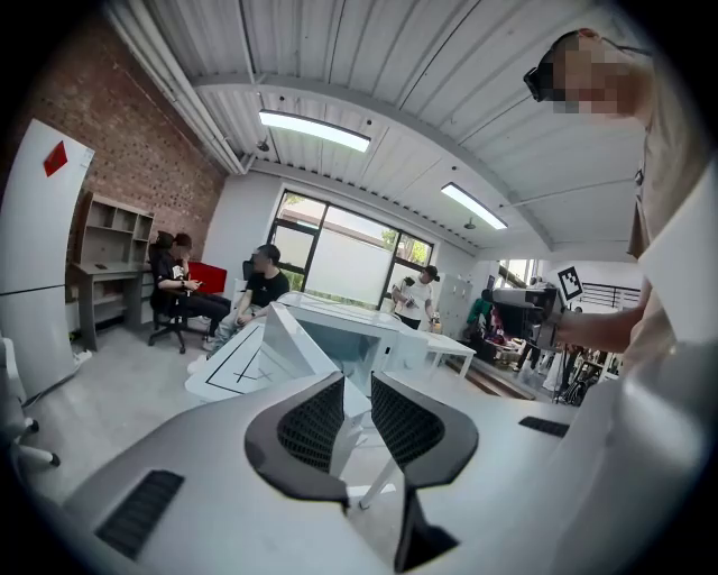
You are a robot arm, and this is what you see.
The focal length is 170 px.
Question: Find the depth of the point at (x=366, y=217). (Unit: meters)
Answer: 3.590

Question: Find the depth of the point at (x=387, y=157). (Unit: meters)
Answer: 2.016

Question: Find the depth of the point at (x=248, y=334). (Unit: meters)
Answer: 0.714

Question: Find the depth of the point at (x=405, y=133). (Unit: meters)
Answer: 1.320

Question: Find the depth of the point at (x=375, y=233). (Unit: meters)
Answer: 3.690

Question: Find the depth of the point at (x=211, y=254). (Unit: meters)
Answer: 2.639

